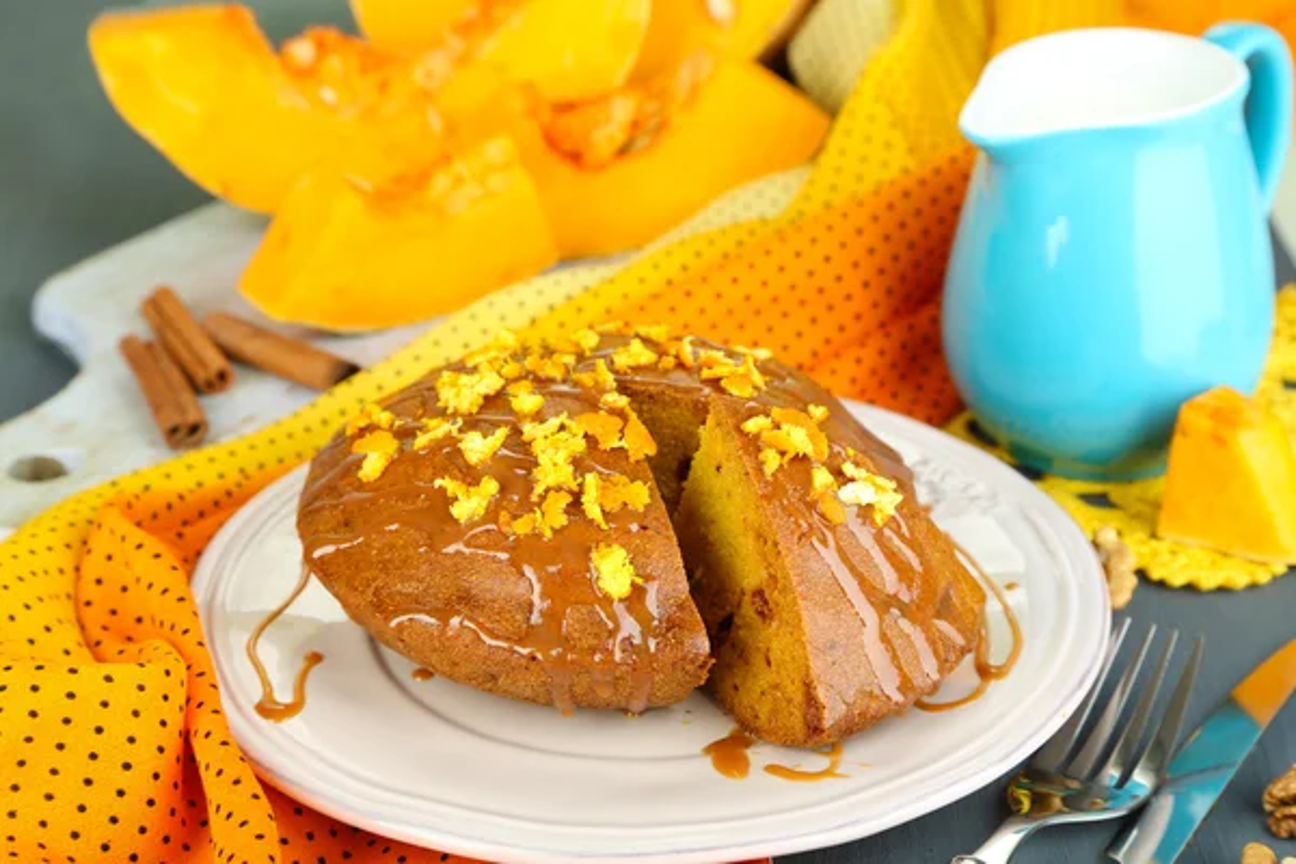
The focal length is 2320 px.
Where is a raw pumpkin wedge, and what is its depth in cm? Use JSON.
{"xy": [642, 145], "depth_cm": 84.7}
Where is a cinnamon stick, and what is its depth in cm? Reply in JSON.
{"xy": [277, 353], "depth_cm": 77.9}
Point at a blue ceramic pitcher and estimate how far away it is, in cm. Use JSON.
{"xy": [1117, 236], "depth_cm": 68.7}
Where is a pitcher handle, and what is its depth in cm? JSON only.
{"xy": [1262, 96], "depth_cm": 71.6}
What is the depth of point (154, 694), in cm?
58.3
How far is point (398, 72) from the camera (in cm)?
84.2
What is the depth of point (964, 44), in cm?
86.3
